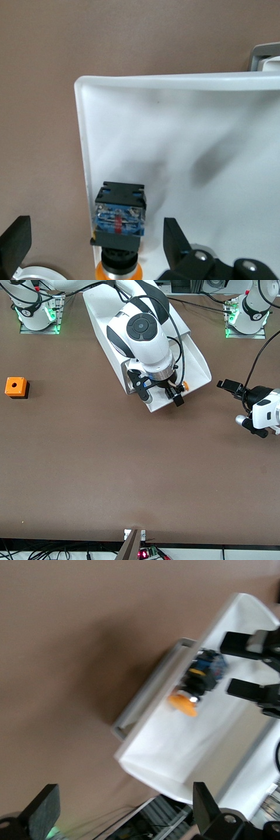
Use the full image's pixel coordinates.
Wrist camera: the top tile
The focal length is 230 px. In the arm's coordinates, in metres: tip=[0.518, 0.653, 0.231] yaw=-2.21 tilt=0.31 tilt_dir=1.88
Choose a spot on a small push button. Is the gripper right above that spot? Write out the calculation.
Small push button: at (119, 219)
Going straight down, the gripper lands at: (100, 219)
Gap right in the image ≈ 0.014 m
Gap up in the image ≈ 0.002 m
Image right, in the arm's axes = (cos(yaw), sin(yaw)) = (cos(-2.21), sin(-2.21)) = (-0.597, -0.803)
Image up, in the arm's axes = (-sin(yaw), cos(yaw)) = (0.803, -0.597)
Move = gap right × image right + gap up × image up = 0.014 × (-0.597, -0.803) + 0.002 × (0.803, -0.597) = (-0.007, -0.012) m
Goal = tip + move = (0.518, 0.653) + (-0.007, -0.012) = (0.511, 0.641) m
Distance to move = √((-0.007)² + (-0.012)²) = 0.014 m
Lined up (within 0.02 m)? 0.014 < 0.02, so yes
